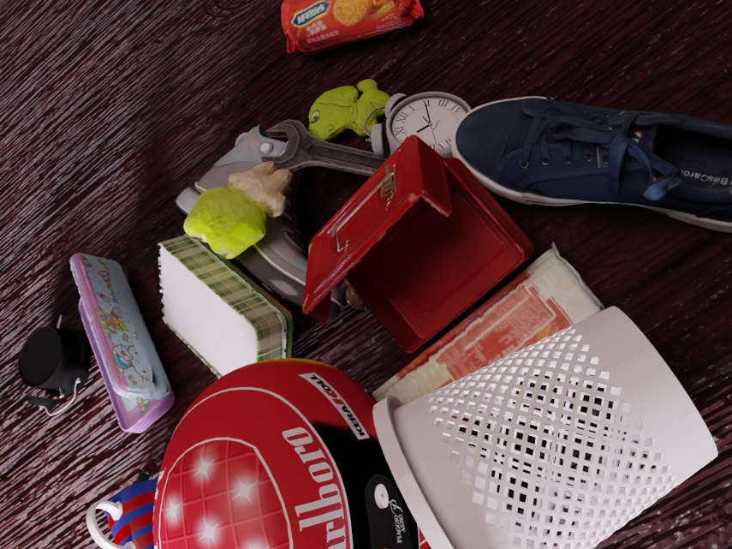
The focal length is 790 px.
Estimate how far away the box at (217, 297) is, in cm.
84.2
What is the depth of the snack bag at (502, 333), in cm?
72.4
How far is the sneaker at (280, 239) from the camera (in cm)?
86.4
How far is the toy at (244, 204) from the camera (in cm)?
81.0
